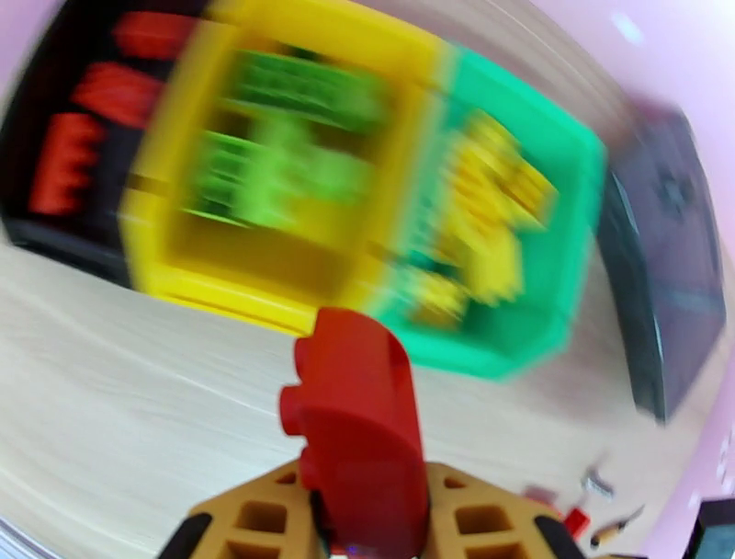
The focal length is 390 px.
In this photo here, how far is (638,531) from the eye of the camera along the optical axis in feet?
1.48

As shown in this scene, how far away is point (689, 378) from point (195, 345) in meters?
0.50

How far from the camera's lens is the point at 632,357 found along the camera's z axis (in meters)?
0.33

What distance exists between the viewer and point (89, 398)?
210 mm

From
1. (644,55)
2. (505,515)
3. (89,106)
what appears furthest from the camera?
(644,55)

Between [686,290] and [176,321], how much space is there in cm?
45.7

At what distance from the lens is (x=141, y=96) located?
7.20 inches

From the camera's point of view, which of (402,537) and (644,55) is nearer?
(402,537)

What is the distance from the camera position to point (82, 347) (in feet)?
0.68

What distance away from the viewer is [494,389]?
0.30 metres

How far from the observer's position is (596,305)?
12.64 inches

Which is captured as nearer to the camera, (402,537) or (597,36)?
(402,537)

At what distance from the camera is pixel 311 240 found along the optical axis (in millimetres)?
242

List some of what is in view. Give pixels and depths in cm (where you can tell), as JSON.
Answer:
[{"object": "red brick", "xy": [354, 433], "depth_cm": 5.5}, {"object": "black bin", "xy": [37, 212]}, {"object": "green bin", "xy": [514, 359], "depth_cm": 23.8}, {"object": "yellow bin", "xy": [184, 286], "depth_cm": 18.6}]

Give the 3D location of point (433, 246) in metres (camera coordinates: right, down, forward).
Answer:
(0.039, -0.025, 0.237)

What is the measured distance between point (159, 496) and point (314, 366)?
274 millimetres

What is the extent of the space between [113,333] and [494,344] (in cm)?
26.5

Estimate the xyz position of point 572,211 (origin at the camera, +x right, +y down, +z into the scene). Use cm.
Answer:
(12.9, -4.8, 21.8)
